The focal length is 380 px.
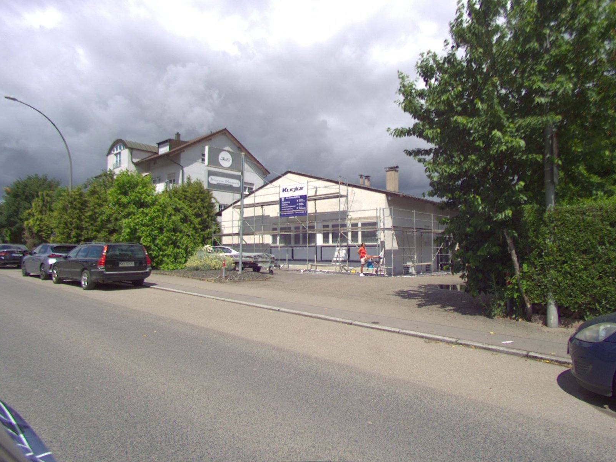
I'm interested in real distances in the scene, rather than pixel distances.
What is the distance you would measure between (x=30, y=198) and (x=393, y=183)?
30904 millimetres

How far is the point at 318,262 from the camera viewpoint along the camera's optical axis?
2434 cm

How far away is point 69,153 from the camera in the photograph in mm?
25517

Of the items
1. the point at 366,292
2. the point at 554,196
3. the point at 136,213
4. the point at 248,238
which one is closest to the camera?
the point at 554,196

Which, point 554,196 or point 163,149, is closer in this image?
point 554,196

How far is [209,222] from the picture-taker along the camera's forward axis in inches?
1259

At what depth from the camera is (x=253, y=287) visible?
1302cm

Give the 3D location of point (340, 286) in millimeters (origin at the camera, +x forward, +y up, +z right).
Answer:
(13002, -1826, 1102)

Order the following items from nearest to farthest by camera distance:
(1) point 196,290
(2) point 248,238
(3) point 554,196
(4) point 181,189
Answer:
(3) point 554,196, (1) point 196,290, (2) point 248,238, (4) point 181,189

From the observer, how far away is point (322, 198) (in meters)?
24.3

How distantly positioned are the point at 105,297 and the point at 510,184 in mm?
10453

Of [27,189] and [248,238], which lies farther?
[27,189]

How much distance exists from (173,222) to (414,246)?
1411 cm

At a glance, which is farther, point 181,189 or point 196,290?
point 181,189

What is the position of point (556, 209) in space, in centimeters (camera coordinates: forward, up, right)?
(666, 37, 438)

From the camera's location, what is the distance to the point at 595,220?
6.28 metres

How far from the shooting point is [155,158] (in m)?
38.9

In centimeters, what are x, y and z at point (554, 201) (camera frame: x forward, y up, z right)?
(670, 51, 437)

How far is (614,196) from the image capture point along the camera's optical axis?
628cm

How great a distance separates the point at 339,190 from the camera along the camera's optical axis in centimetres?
2337

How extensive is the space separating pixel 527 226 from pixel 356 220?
1466cm

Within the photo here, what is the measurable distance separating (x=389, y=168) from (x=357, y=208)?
726 cm

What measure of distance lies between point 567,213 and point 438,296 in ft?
14.3
